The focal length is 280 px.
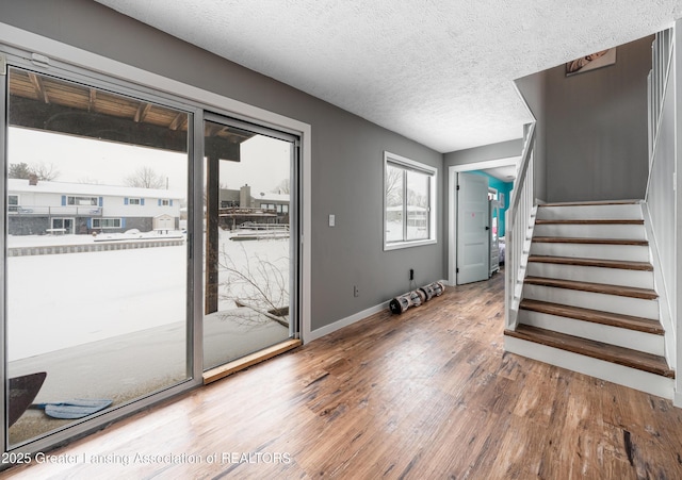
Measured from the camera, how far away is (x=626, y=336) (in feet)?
6.89

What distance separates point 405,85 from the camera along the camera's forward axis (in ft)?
8.39

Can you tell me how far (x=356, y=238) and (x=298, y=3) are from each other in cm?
219

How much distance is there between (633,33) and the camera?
6.14 feet

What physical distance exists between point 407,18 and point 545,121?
350cm

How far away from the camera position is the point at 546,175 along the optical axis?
13.8ft

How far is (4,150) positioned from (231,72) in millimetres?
1414

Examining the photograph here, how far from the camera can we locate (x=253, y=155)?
2336 millimetres

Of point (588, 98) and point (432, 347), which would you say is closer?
point (432, 347)

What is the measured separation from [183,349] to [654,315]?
3.48 meters

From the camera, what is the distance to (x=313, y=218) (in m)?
2.77

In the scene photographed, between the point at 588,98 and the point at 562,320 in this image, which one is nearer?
the point at 562,320

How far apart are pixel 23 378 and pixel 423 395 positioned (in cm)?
224

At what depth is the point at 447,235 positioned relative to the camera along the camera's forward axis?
4.98m

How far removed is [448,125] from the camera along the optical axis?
355 cm

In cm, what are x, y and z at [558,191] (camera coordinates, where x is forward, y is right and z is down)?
(415, 323, -73)

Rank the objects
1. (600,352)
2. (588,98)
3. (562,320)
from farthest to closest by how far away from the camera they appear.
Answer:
(588,98), (562,320), (600,352)

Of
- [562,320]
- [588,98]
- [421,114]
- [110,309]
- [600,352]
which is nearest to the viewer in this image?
[110,309]

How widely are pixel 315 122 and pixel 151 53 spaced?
4.56 ft

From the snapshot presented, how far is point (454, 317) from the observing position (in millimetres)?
3359

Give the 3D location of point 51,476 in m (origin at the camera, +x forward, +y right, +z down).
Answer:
(1.28, -1.32, 1.08)

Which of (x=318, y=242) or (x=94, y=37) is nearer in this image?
(x=94, y=37)

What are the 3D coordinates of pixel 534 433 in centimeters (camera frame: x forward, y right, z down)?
(151, 104, 104)
